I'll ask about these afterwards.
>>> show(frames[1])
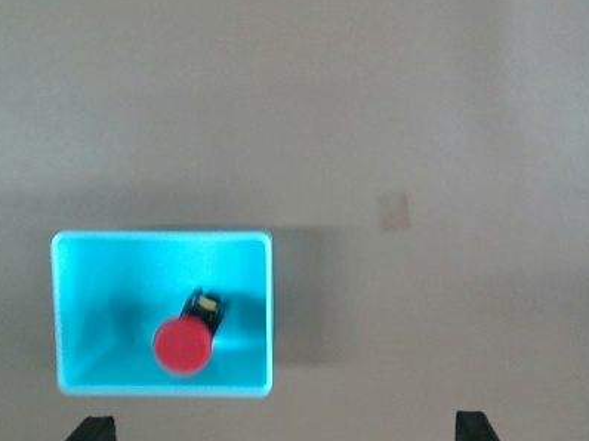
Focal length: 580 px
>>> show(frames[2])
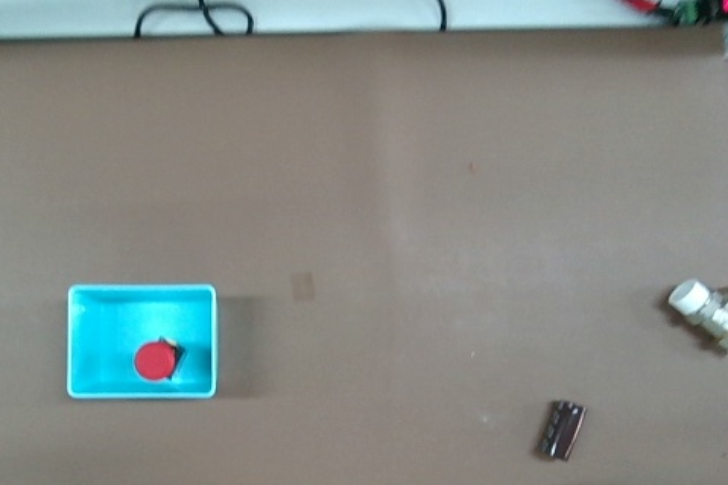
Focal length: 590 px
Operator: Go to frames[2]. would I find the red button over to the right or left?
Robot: left
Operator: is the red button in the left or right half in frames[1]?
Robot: left
